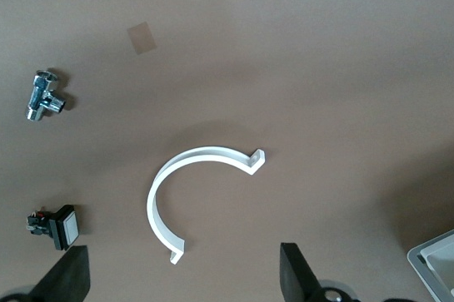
Q1. The metal fitting at column 44, row 94 sideways from the fingers: how far, in inches? Positive means right.
A1. -6.7

Q2. What's the along-axis gap between the gripper tips and the metal fitting at column 44, row 94, in inches?
A2. 7.9

Q3. Work out how far left or right the small black switch at column 54, row 226 is from the claw. [inches] Count right as positive.
A3. -7.2

